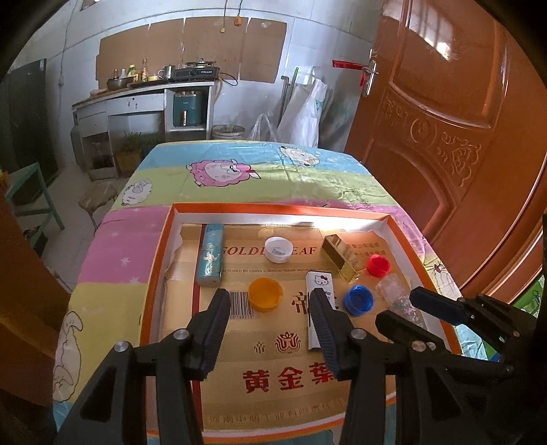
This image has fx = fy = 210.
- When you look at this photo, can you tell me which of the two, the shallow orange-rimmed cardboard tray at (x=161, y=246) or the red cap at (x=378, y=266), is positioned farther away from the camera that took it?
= red cap
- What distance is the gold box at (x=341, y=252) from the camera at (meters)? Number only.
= 0.222
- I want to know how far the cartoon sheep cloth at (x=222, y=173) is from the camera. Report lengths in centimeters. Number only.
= 35.0
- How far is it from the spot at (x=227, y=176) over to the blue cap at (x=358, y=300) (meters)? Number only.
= 0.280
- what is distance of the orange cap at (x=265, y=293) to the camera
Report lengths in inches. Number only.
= 7.1
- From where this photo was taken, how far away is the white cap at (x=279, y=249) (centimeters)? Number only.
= 22.1
